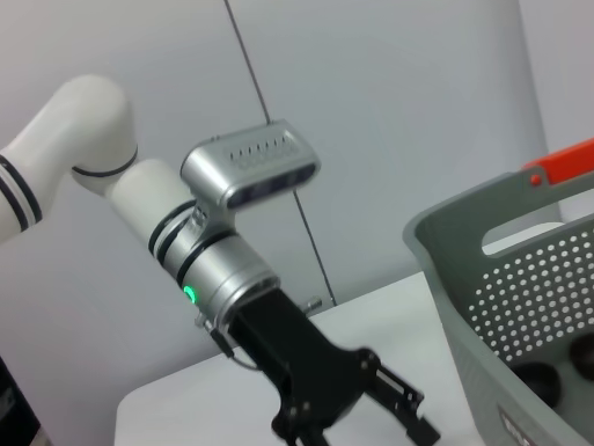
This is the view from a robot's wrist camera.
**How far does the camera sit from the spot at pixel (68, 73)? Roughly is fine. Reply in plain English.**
The distance from the camera to the spot at pixel (68, 73) is 74 cm.

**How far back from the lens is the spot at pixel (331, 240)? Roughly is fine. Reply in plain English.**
The distance between the lens and the spot at pixel (331, 240) is 86 cm.

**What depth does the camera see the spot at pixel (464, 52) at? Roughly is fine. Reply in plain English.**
Relative to the camera, the spot at pixel (464, 52) sits at a depth of 80 cm.

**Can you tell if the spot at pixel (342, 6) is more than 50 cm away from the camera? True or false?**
true

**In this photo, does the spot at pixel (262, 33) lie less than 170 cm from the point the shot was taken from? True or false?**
true

